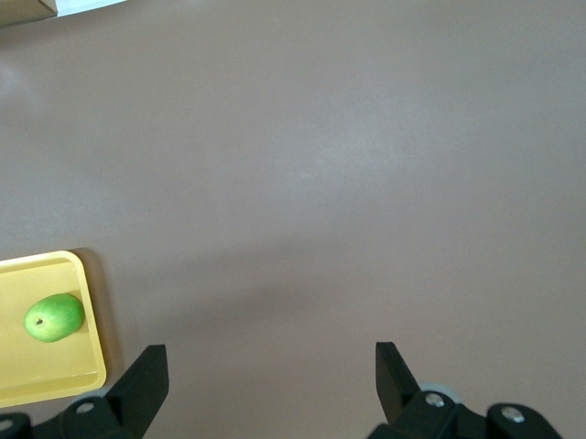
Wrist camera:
| more remote of the point at (x=37, y=219) and the point at (x=146, y=407) | the point at (x=37, y=219) |
| d(the point at (x=79, y=276), the point at (x=44, y=296)) | 3.8in |
| camera range to the point at (x=44, y=296) | 25.6in |
